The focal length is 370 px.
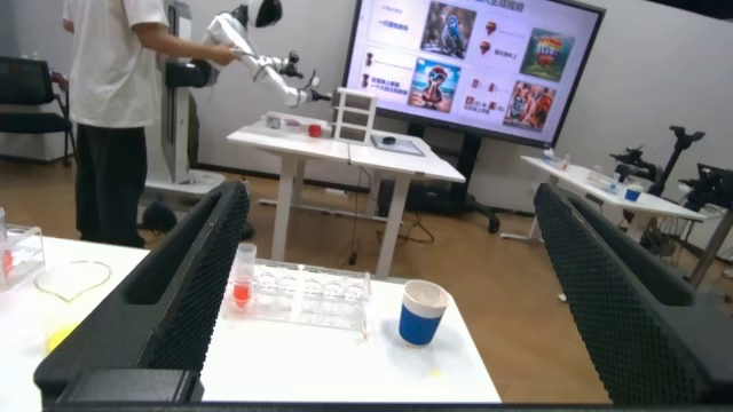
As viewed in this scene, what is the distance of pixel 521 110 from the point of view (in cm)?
311.9

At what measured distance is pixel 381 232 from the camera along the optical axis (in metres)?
2.84

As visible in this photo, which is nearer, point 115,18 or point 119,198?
point 115,18

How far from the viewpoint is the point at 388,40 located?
290.6cm

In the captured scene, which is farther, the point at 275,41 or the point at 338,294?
the point at 275,41

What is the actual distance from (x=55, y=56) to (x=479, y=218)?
3943 millimetres

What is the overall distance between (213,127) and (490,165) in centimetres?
268.8

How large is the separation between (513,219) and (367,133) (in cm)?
227.0

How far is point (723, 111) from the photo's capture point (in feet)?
11.19

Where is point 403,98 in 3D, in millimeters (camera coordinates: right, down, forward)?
(331, -918, 3072)

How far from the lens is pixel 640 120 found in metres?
3.44

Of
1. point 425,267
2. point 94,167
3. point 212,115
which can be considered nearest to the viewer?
point 94,167

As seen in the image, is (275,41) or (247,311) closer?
(247,311)

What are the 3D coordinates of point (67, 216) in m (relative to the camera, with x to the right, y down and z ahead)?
(-1.787, 0.041, 2.215)

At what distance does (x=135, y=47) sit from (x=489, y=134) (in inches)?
104.04

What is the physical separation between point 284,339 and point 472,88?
2.92 meters

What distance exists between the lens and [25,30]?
294.7cm

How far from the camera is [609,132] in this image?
11.413 ft

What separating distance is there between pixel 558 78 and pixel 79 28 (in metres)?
3.17

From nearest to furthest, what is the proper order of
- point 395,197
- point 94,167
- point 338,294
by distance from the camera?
point 338,294 < point 94,167 < point 395,197

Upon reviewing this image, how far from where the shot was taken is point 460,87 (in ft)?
9.98

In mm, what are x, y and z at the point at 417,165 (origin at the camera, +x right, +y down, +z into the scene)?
(284, -237, 1971)

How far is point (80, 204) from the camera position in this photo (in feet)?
5.84
